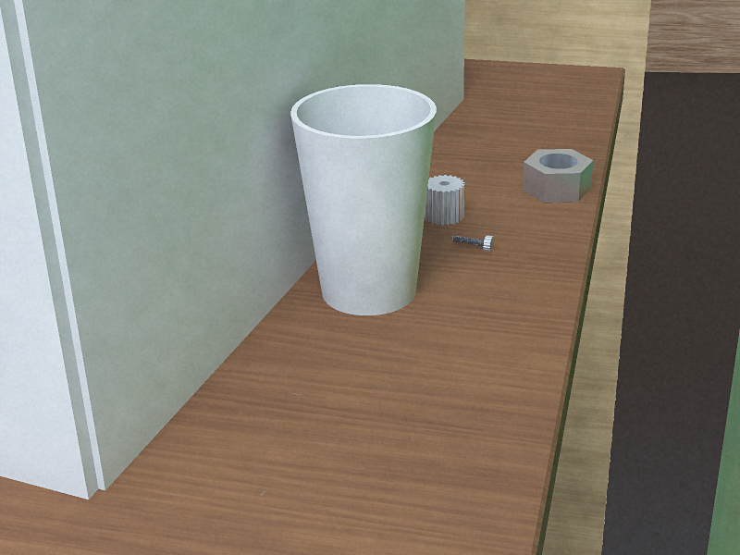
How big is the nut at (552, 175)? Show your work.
Physical size ~ 4.3 cm
Endpoints: (524, 175), (591, 175)
Size in pixels = 591 - 524 = 67 px
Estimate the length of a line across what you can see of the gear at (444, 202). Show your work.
Physical size ~ 3.1 cm
Endpoints: (444, 175), (444, 224)
Size in pixels = 224 - 175 = 49 px
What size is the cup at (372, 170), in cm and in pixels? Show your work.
Physical size ~ 12.3 cm
Endpoints: (358, 85), (397, 309)
Size in pixels = sqrt((397 - 358)**2 + (309 - 85)**2) = 227 px
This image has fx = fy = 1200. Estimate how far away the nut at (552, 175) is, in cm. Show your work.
Depth = focal length * physical size / size in pixels = 1200 * 4.3 / 67 = 77.0 cm
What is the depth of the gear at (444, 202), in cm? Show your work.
Depth = focal length * physical size / size in pixels = 1200 * 3.1 / 49 = 75.9 cm
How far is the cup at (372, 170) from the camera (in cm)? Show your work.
Depth = focal length * physical size / size in pixels = 1200 * 12.3 / 227 = 65.0 cm
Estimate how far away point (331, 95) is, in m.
0.649
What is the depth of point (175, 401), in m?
0.574
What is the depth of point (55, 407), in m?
0.503
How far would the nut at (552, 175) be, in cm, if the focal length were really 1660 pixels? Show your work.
Depth = focal length * physical size / size in pixels = 1660 * 4.3 / 67 = 106.5 cm
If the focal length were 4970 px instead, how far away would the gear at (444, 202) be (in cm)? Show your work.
Depth = focal length * physical size / size in pixels = 4970 * 3.1 / 49 = 314.4 cm
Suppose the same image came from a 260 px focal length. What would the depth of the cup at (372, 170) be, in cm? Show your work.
Depth = focal length * physical size / size in pixels = 260 * 12.3 / 227 = 14.1 cm
